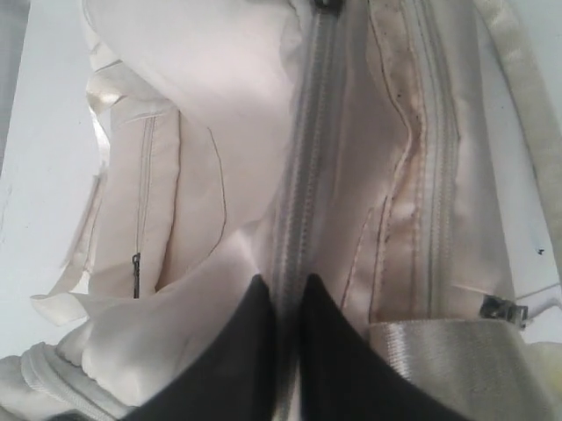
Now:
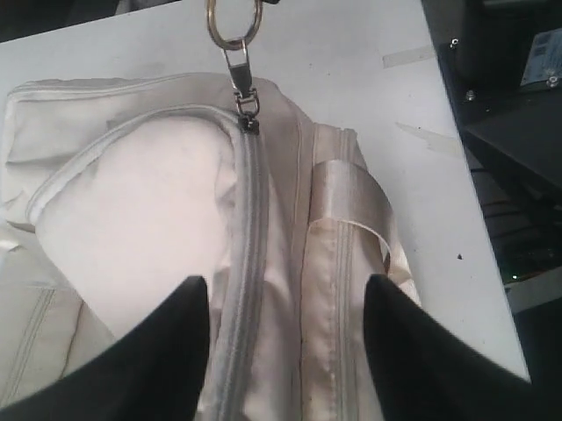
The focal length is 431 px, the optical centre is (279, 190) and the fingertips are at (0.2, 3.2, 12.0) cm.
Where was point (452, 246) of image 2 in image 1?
out of view
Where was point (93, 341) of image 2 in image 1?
[197, 147]
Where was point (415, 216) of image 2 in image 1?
out of view
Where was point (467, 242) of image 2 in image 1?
out of view
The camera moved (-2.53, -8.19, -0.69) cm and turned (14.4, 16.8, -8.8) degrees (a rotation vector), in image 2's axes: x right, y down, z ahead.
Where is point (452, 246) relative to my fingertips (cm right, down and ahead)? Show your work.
Match in image 1: out of view, so can't triangulate
Estimated depth ≈ 34.0 cm
Right of the camera ≈ 13.5 cm
Down from the camera ≈ 4.3 cm
From the fingertips = (right, down, depth) - fingertips = (13.5, 4.3, 34.0) - (0.2, 3.2, 12.0) = (13.3, 1.1, 22.0) cm
Is that point where the fingertips would close? no
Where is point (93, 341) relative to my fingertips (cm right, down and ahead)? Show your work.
Match in image 1: (197, 147)
Lens distortion: small
Corrected for the turn = (197, 147) rotated by (-14.4, -16.8, 8.8) degrees = (53, 234)
Disparity in y = 234 - 341 = -107 px
Pixels from centre = 234 - 190 = 44 px
Depth = (focal length · move down - pixels from centre · move ahead) / disparity = (431 · (-8.19) - 44 · (-0.69)) / (-107) = (-3529.89 - (-30.36)) / (-107) = -3499.53 / (-107) = 32.7 cm
Right of the camera ≈ -13.9 cm
Down from the camera ≈ 11.3 cm
From the fingertips = (right, down, depth) - fingertips = (-13.9, 11.3, 32.7) - (0.2, 3.2, 12.0) = (-14.1, 8.1, 20.7) cm
Is that point where the fingertips would close? no
